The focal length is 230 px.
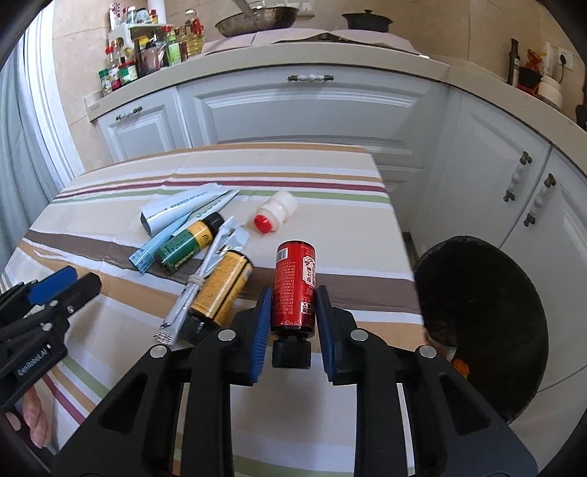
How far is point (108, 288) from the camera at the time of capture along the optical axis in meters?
0.158

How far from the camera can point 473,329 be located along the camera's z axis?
11.44 inches

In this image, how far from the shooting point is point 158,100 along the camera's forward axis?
507 mm

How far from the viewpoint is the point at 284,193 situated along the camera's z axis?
0.661ft

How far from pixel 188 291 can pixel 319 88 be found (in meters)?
0.590

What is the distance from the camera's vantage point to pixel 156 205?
0.195 meters

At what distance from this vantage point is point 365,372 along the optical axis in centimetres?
5.8

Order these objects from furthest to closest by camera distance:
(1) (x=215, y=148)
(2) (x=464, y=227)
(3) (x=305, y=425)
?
(2) (x=464, y=227) → (1) (x=215, y=148) → (3) (x=305, y=425)

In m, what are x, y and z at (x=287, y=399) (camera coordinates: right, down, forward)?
(-0.004, 0.093, 0.106)

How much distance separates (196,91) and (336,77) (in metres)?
0.396

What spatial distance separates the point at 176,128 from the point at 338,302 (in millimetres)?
712

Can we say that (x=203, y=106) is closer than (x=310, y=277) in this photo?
No

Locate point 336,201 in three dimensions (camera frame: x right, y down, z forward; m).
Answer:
(0.044, -0.037, 0.229)

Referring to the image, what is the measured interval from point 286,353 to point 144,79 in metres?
0.774

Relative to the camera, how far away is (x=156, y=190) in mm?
269

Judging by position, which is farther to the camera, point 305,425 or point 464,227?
point 464,227

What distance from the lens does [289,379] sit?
114mm

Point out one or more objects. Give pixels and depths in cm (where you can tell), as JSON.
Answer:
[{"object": "red cap", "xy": [263, 224], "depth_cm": 19.0}, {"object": "black bin", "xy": [484, 330]}, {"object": "red bottle", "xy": [295, 286], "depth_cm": 11.4}]
